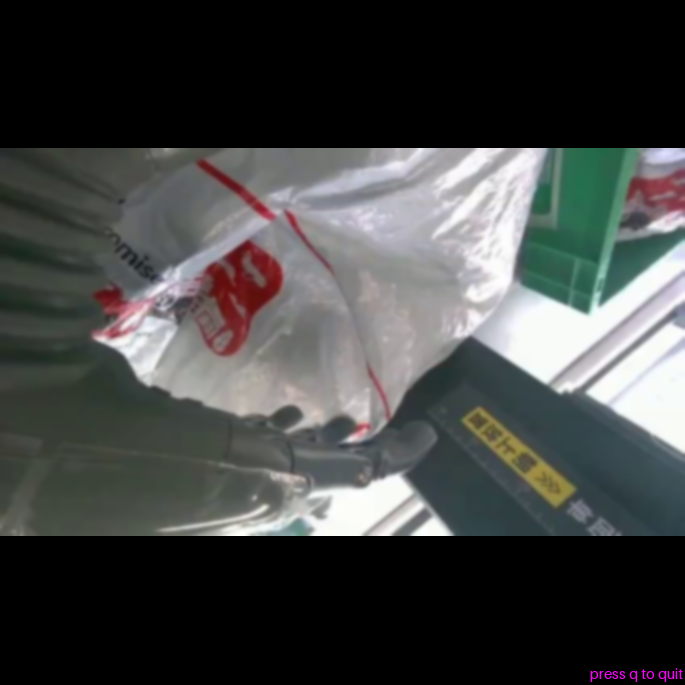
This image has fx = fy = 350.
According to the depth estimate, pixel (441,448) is 0.275 metres from the camera.
